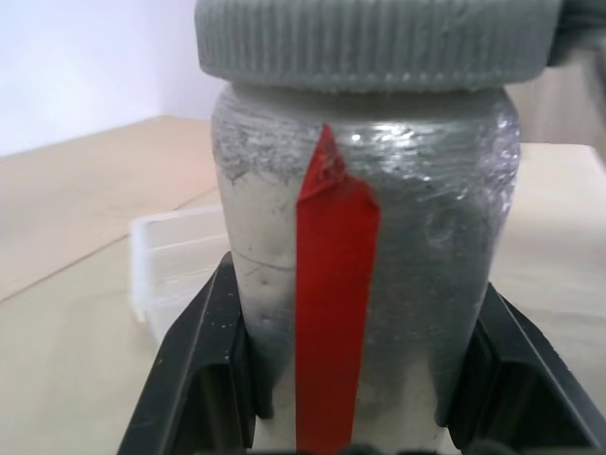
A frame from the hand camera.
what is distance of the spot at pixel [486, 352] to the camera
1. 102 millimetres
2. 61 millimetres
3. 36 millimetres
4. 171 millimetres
2.
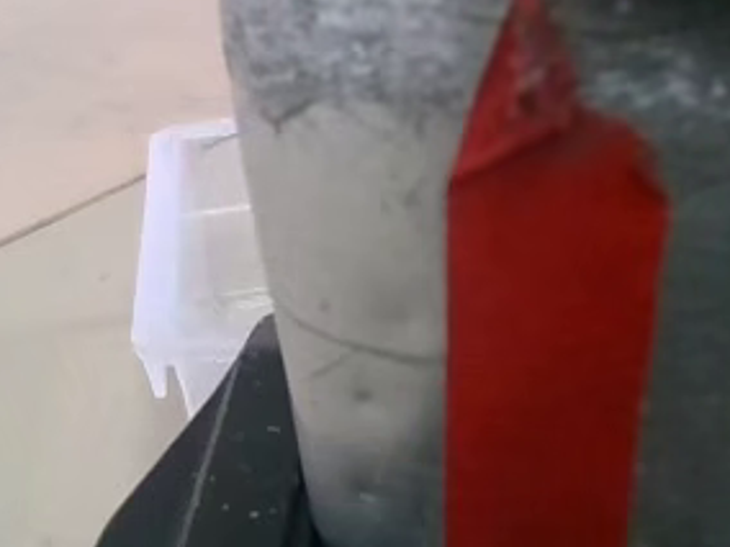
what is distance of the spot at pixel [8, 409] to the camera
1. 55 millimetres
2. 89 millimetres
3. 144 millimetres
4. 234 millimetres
4.
